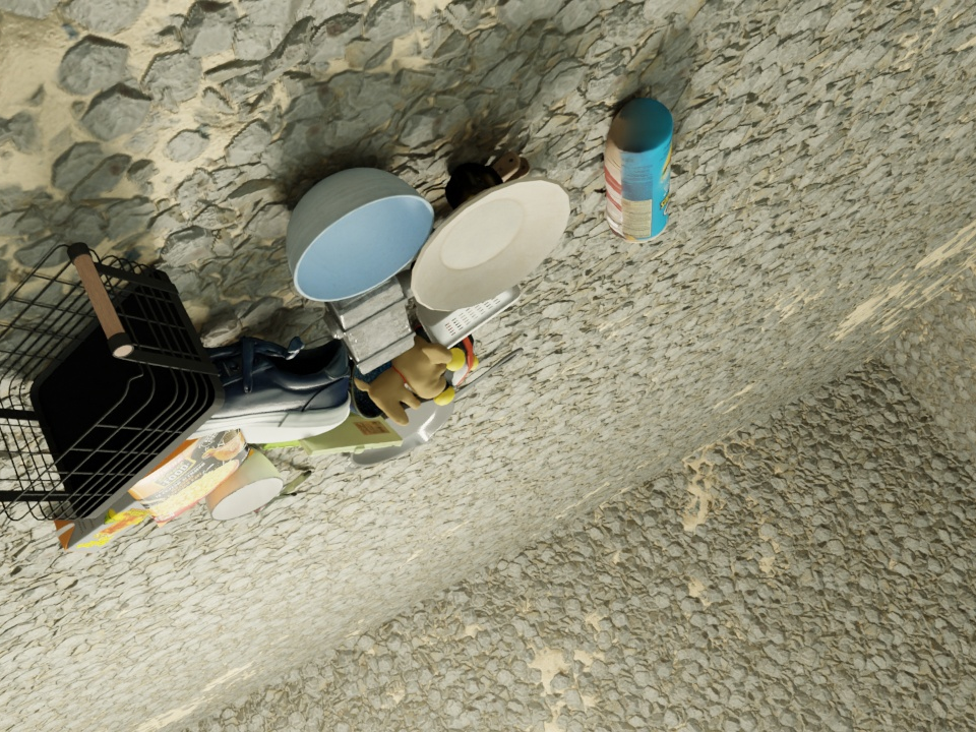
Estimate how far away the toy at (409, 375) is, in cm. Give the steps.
Opposite edges: (378, 409), (446, 348)
Real span ≈ 11.4 cm
Apparent span = sqrt((446 - 378)^2 + (409 - 348)^2) = 91 px
Focal length ≈ 930 px
Depth = focal length * real span / apparent span = 930 * 11.4 / 91 = 116.5 cm
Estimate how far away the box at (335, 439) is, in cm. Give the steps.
Opposite edges: (264, 449), (389, 425)
Real span ≈ 18.6 cm
Apparent span = sqrt((389 - 264)^2 + (449 - 425)^2) = 127 px
Depth = focal length * real span / apparent span = 930 * 18.6 / 127 = 136.2 cm
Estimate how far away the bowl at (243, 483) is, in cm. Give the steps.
Opposite edges: (268, 458), (212, 517)
Real span ≈ 11.7 cm
Apparent span = sqrt((268 - 212)^2 + (517 - 458)^2) = 81 px
Depth = focal length * real span / apparent span = 930 * 11.7 / 81 = 134.3 cm
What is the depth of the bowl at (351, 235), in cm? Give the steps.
Opposite edges: (286, 232), (431, 232)
Real span ≈ 14.1 cm
Apparent span = 431 - 286 = 145 px
Depth = focal length * real span / apparent span = 930 * 14.1 / 145 = 90.4 cm
